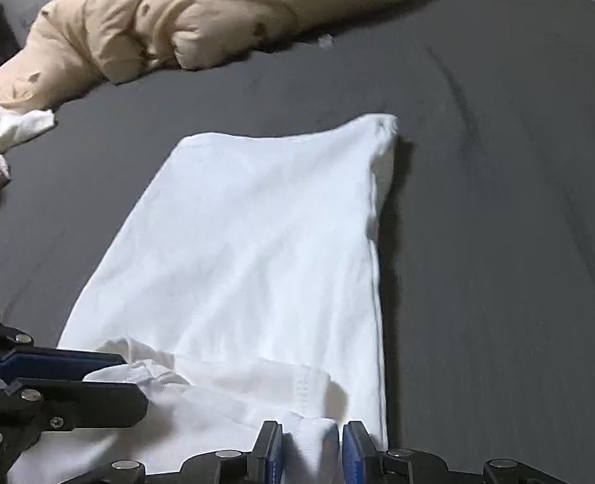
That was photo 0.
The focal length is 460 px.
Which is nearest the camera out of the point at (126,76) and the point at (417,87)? The point at (417,87)
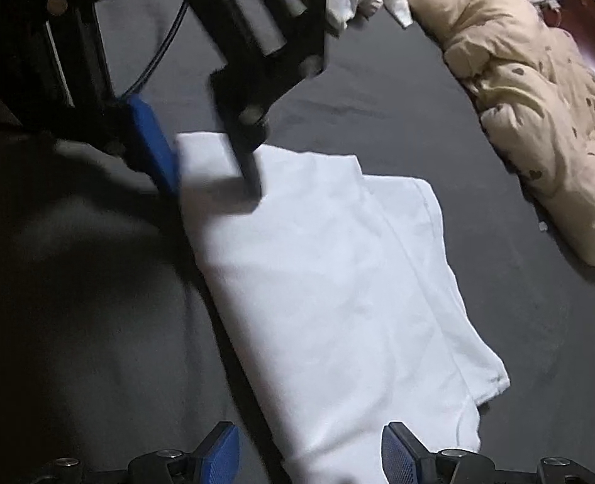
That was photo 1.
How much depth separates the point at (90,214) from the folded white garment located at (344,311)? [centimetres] 3.0 cm
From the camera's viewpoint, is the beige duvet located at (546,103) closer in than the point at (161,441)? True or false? False
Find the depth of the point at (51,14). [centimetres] 12.1 cm
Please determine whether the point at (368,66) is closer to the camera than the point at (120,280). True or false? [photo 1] False
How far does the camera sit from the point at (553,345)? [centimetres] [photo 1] 51.8 cm
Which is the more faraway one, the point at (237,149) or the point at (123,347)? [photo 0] The point at (237,149)
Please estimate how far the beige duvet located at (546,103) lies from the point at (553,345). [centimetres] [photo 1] 45.8 cm
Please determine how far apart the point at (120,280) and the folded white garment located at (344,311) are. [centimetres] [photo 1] 9.8 cm
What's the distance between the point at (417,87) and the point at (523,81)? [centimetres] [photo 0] 10.9 cm
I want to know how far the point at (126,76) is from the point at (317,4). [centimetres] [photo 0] 34.2 cm
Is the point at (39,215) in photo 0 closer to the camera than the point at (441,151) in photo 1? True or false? True
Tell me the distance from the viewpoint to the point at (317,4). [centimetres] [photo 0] 66.0 cm
